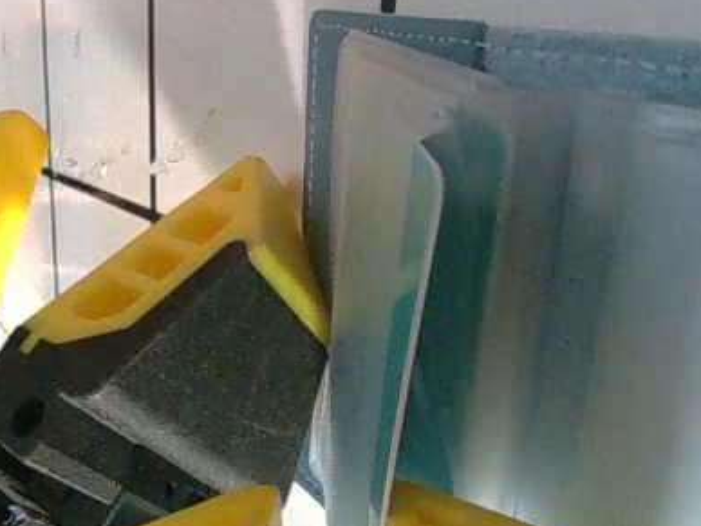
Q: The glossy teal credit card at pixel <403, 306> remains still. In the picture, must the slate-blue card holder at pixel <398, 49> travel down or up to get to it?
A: down
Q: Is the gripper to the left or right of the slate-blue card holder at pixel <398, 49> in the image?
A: left
